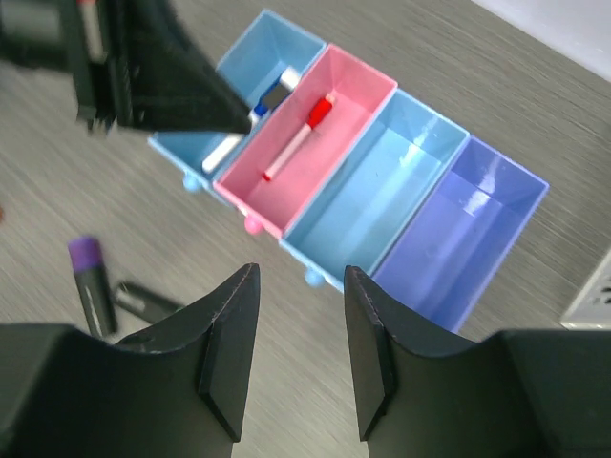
- How far in front of the end effector tip, along its axis, is the purple-tipped marker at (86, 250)? Tell me briefly.
- Close to 14.2 cm.
- The purple-tipped marker on the left side of the tool?
- Yes
